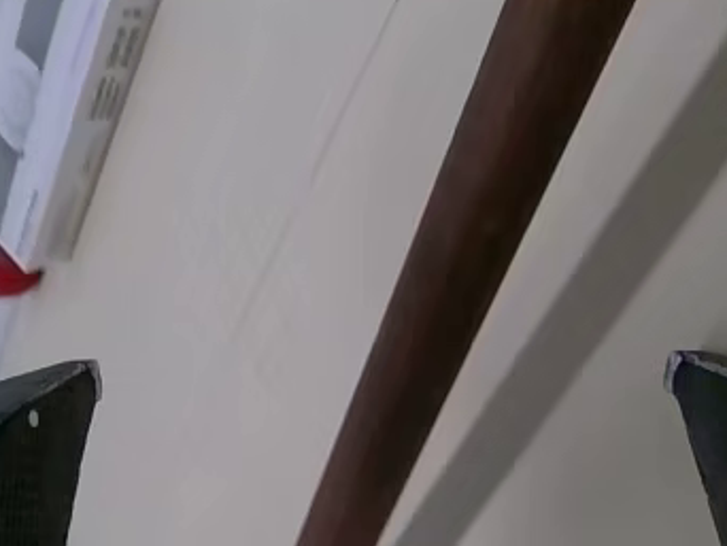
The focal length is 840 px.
What's the distance from my viewpoint to the pole at (483, 222)? A rough figure will do.

About 8 cm

What's the range from the camera to the spot at (15, 464)? A rough figure will do.

About 7 cm

Find the depth of the spot at (540, 120). A rough figure will do.

About 8 cm

depth from camera for the spot at (56, 183)
A rough figure will do.

About 46 cm

I'm wondering how far the pole at (483, 222) is from the spot at (643, 181). A rough figure will do.

About 5 cm

Is the camera closer to the spot at (691, 345) than to the spot at (86, 141)? True or false?

True

